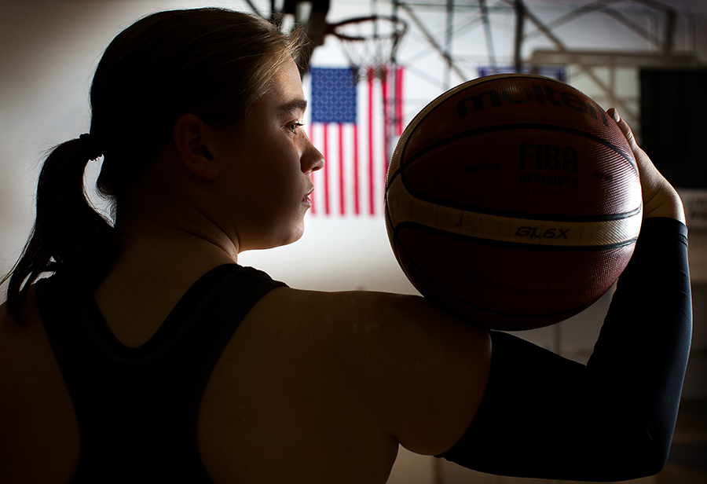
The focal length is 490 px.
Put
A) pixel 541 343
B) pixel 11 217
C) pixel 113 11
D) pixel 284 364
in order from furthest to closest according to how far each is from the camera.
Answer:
pixel 541 343, pixel 113 11, pixel 11 217, pixel 284 364

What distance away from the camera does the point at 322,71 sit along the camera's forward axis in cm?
430

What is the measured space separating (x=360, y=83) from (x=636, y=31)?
262 centimetres

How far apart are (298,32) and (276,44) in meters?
0.10

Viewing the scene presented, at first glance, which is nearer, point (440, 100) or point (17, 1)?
point (440, 100)

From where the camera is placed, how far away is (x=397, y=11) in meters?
4.41

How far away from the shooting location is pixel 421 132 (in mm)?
676

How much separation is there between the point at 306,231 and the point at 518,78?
3.73m

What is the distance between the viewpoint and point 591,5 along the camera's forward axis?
452cm

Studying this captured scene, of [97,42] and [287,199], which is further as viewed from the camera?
[97,42]

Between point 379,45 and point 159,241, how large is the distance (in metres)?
3.87

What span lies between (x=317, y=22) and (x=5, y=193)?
212 cm

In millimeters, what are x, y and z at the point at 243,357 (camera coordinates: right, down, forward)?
(-118, 124, 521)

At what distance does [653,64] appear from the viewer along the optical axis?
4.46 meters

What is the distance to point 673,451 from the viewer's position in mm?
3309

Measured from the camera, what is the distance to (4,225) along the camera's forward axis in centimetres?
289

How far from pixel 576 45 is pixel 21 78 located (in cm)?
444

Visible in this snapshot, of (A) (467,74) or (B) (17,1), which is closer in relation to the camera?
(B) (17,1)

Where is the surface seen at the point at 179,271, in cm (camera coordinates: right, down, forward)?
(-20, 3, 57)

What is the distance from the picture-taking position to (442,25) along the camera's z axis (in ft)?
14.6

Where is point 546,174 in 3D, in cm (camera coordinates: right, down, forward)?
(23, -8, 59)

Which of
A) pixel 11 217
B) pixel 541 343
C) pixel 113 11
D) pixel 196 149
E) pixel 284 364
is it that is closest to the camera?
pixel 284 364

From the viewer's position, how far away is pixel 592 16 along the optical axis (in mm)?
4535
